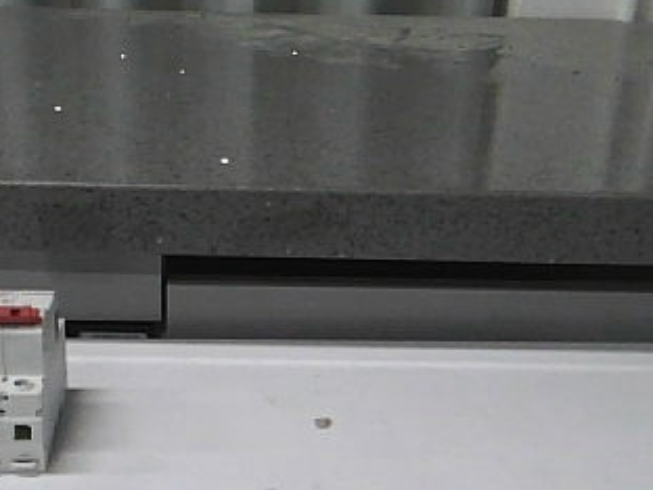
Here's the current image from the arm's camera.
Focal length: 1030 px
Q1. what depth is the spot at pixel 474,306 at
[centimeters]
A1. 60.2 cm, roughly.

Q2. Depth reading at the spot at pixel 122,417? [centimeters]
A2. Approximately 50.4 cm.

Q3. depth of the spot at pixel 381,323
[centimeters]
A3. About 60.1 cm.

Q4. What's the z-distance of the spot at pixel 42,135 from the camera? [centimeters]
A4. Somewhere near 61.0 cm.

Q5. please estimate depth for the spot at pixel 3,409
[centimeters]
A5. Its depth is about 43.8 cm.

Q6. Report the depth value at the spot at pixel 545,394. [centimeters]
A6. The depth is 55.4 cm.

